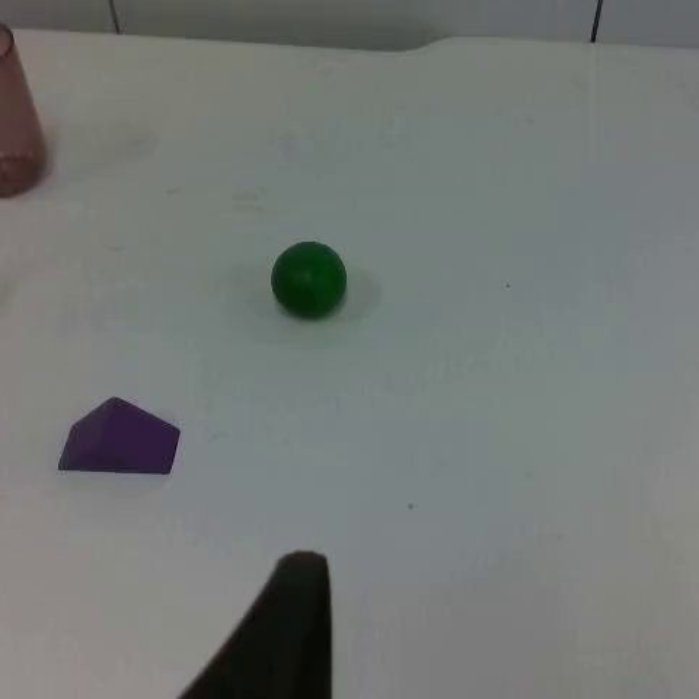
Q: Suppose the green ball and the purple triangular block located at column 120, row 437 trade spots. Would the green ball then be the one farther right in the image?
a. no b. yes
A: a
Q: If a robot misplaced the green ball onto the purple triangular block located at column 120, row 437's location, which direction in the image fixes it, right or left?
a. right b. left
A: a
